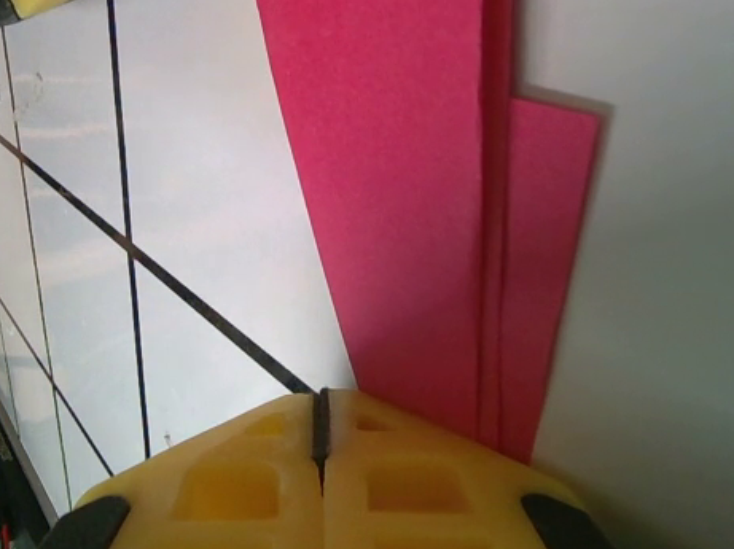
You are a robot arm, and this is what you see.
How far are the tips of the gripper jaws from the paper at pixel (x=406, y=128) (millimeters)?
Approximately 48 millimeters
